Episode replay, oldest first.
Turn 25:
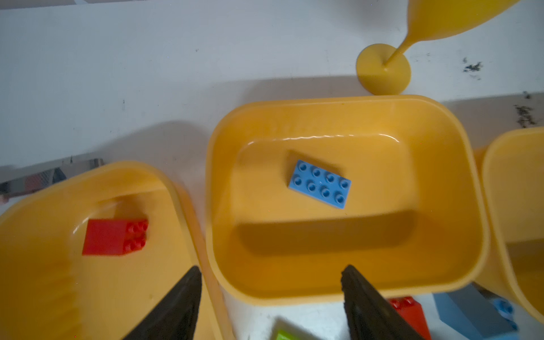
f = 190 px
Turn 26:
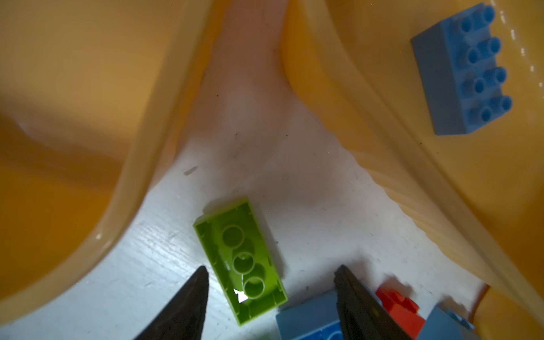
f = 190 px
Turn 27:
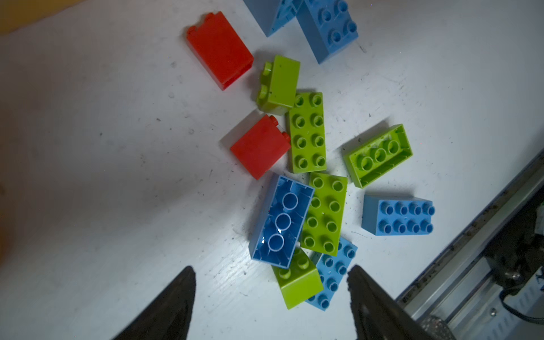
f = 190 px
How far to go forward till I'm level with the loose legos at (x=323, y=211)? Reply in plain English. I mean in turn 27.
6.8 cm forward.
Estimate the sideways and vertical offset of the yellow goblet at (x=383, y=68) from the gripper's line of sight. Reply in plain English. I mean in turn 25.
It needs 15.5 cm to the right and 8.2 cm up.
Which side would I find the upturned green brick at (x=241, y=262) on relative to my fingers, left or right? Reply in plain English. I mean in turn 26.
Should be left.
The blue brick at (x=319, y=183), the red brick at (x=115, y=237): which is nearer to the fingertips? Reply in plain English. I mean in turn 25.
My pick is the blue brick.
